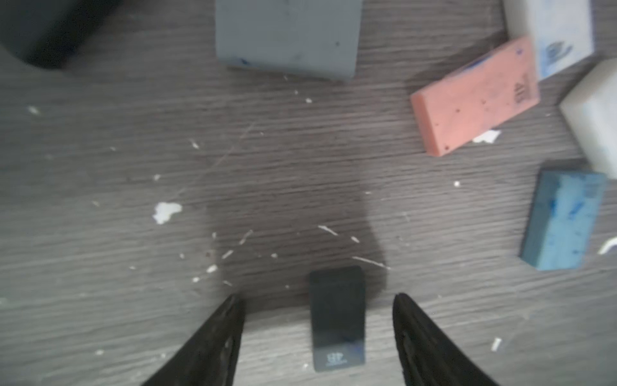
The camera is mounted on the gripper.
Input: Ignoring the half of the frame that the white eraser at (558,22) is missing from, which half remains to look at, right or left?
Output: right
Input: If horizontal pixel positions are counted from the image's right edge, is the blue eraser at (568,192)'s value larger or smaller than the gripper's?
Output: smaller
